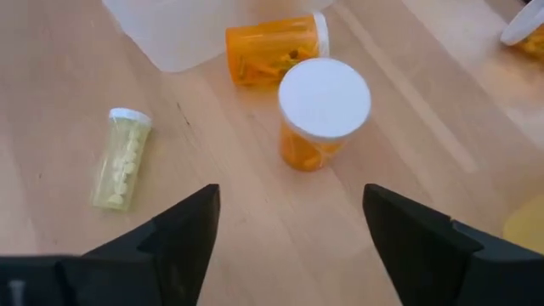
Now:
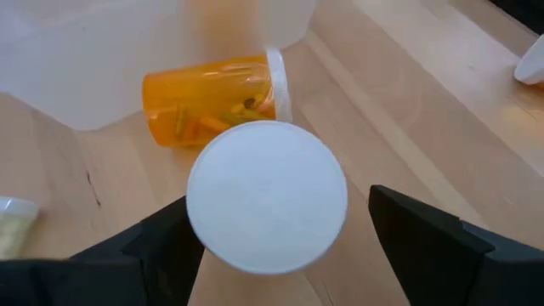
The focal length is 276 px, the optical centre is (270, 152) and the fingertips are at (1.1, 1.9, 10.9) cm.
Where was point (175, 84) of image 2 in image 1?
[249, 37]
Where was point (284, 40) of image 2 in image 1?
[319, 5]
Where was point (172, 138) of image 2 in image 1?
[237, 78]
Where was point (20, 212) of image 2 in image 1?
[144, 123]
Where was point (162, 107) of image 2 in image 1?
[239, 54]
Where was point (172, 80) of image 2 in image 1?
[246, 34]
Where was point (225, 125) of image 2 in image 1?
[274, 69]
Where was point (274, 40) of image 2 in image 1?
[312, 5]
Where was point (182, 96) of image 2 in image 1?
[253, 46]
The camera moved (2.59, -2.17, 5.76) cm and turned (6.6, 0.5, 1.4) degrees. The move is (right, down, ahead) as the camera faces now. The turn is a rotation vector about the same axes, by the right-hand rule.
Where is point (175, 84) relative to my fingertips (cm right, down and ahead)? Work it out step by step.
In image 1: (249, 37)
Lens distortion: small
Corrected for the turn = (249, 37) rotated by (-6.6, -0.5, -1.4) degrees = (245, 73)
Shift in x = 245 - 175 = 70 px
Pixels from centre = 245 - 270 = -25 px
Depth = (focal length × move right - pixels from centre × move ahead) / shift = (276 × 2.59 - (-25) × 5.76) / 70 = (714.84 - (-144)) / 70 = 858.84 / 70 = 12.3 cm
Right of the camera = (x - centre x) × depth / focal length = (175 - 270) × 12.3 / 276 = -4.2 cm
Down from the camera = (y - centre y) × depth / focal length = (84 - 152) × 12.3 / 276 = -3.0 cm
Offset = (right, down, depth) - fingertips = (-4.2, -3.0, 12.3) - (1.1, 1.9, 10.9) = (-5.3, -4.9, 1.4) cm
Would the fingertips close on that exact spot? no
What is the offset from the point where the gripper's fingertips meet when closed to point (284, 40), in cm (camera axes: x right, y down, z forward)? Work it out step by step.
In image 1: (319, 5)
Lens distortion: small
Corrected for the turn = (319, 5) rotated by (-6.6, -0.5, -1.4) degrees = (311, 43)
Shift in x = 311 - 284 = 27 px
Pixels from centre = 311 - 270 = 41 px
Depth = (focal length × move right - pixels from centre × move ahead) / shift = (276 × 2.59 - 41 × 5.76) / 27 = (714.84 - 236.16) / 27 = 478.68 / 27 = 17.7 cm
Right of the camera = (x - centre x) × depth / focal length = (284 - 270) × 17.7 / 276 = 0.9 cm
Down from the camera = (y - centre y) × depth / focal length = (40 - 152) × 17.7 / 276 = -7.2 cm
Offset = (right, down, depth) - fingertips = (0.9, -7.2, 17.7) - (1.1, 1.9, 10.9) = (-0.2, -9.1, 6.8) cm
Would the fingertips close on that exact spot? no
